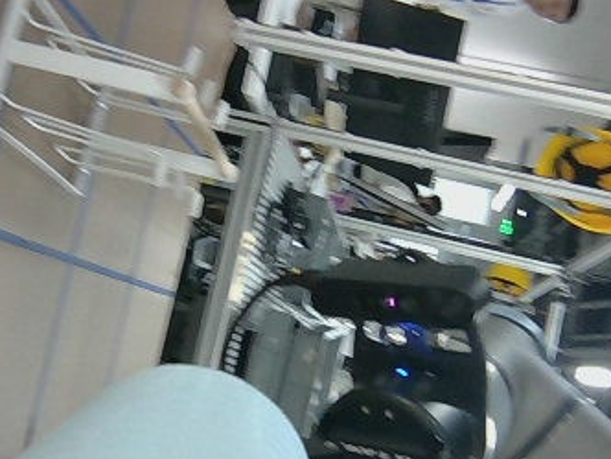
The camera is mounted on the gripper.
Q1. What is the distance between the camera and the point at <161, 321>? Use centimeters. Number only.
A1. 142.3

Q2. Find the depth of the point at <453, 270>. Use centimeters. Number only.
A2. 41.0

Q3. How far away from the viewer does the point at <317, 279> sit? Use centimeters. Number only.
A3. 42.2

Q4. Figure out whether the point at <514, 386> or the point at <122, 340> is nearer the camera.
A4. point at <514, 386>

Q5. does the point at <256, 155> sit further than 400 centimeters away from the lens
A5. No

